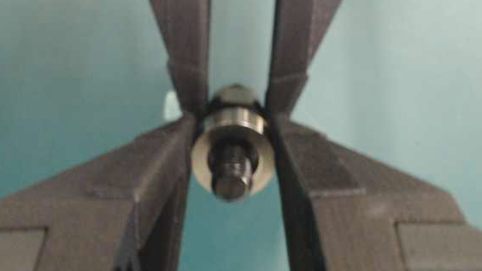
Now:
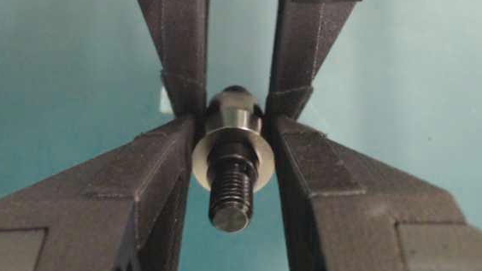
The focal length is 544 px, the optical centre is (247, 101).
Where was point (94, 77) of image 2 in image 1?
[98, 84]
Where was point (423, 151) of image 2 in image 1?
[415, 154]
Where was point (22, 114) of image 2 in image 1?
[29, 119]
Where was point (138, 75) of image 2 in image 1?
[140, 83]
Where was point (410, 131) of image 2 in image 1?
[402, 135]
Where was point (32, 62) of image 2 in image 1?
[40, 71]
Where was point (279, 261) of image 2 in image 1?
[277, 258]
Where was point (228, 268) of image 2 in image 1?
[228, 266]
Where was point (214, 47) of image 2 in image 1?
[214, 57]
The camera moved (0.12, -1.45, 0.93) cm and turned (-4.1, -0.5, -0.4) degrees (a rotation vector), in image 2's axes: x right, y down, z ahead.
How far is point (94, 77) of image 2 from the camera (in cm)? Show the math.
Match in image 1: (98, 84)
Lens distortion: small
With the camera's turn undone = (98, 84) rotated by (4.1, 0.5, 0.4) degrees = (103, 44)
Parallax in y = 44 - 77 = -33 px
Pixels from centre = 44 - 101 = -57 px
Depth = (focal length * move down - pixels from centre * move ahead) / parallax = (544 * (-1.45) - (-57) * 0.93) / (-33) = (-788.8 - (-53.01)) / (-33) = -735.79 / (-33) = 22.3 cm
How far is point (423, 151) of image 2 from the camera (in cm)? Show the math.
Match in image 1: (415, 154)
Lens distortion: small
With the camera's turn undone = (415, 154) rotated by (4.1, 0.5, 0.4) degrees = (419, 116)
Parallax in y = 116 - 151 = -35 px
Pixels from centre = 116 - 101 = 15 px
Depth = (focal length * move down - pixels from centre * move ahead) / parallax = (544 * (-1.45) - 15 * 0.93) / (-35) = (-788.8 - 13.95) / (-35) = -802.75 / (-35) = 22.9 cm
